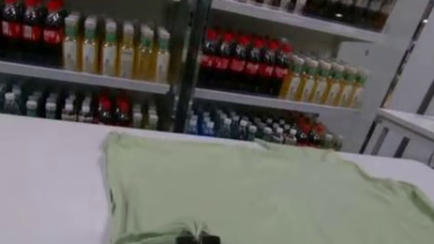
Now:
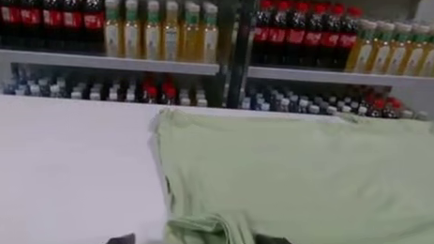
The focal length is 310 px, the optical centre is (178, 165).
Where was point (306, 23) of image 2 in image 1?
[247, 55]
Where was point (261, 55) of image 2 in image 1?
[207, 79]
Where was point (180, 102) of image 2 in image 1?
[132, 117]
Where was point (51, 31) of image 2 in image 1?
[8, 41]
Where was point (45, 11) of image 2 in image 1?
[4, 22]
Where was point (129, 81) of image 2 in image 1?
[85, 93]
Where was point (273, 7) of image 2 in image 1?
[219, 38]
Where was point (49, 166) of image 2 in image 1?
[14, 178]
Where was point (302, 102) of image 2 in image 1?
[242, 122]
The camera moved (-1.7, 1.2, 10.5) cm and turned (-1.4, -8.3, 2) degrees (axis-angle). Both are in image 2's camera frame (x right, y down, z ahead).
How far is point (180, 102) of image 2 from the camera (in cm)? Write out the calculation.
Match in image 1: (132, 117)
Lens distortion: small
Corrected for the turn = (132, 117) rotated by (1.4, 8.3, -2) degrees = (175, 111)
Shift in y = 111 - 102 = 9 px, too small to triangulate
Depth by eye ≈ 125.6 cm
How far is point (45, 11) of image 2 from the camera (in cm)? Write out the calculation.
Match in image 1: (4, 22)
Lens distortion: small
Corrected for the turn = (4, 22) rotated by (1.4, 8.3, -2) degrees = (53, 28)
Shift in y = 28 - 11 = 17 px
Pixels from centre = 28 - 165 = -137 px
Depth = (focal length * move down - pixels from centre * move ahead) / shift = (310 * 1.2 - (-137) * 10.5) / 17 = (372 - (-1438.5)) / 17 = 1810.5 / 17 = 106.5 cm
